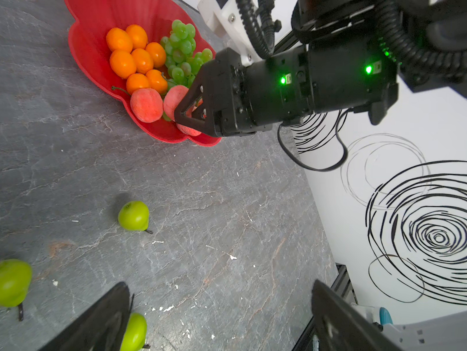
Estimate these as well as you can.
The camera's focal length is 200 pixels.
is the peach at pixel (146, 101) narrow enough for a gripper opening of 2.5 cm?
no
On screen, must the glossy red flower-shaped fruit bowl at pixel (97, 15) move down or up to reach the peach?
down
